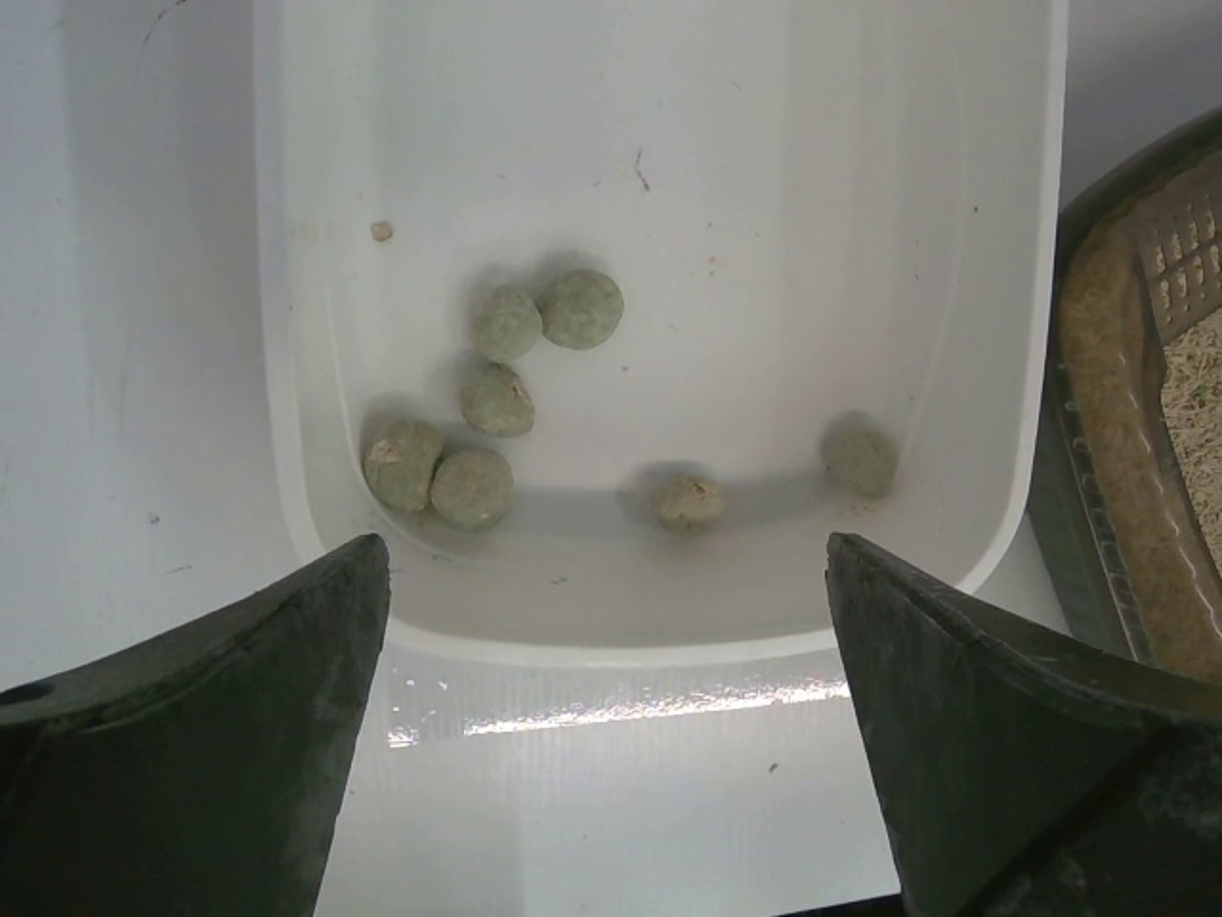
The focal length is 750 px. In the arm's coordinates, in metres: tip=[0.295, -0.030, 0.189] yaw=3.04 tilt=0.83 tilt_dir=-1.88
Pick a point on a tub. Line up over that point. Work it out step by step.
Tub: pixel (650, 115)
Spot straight below the gripper: (519, 478)
Error right in the picture: about 0.057 m
Error up in the picture: about 0.154 m
Picture right, in the arm's axes = (cos(yaw), sin(yaw)) = (cos(3.04), sin(3.04)) = (-0.995, 0.101)
Picture up, in the arm's axes = (-sin(yaw), cos(yaw)) = (-0.101, -0.995)
Move = error right * picture right + error up * picture up = 0.057 * (-0.995, 0.101) + 0.154 * (-0.101, -0.995) = (-0.072, -0.147) m
New position = tip + move = (0.295, -0.030) + (-0.072, -0.147) = (0.223, -0.177) m
Distance to move = sqrt((-0.072)^2 + (-0.147)^2) = 0.164 m
Lined up already (within 0.02 m)? 0.164 >= 0.02, so no
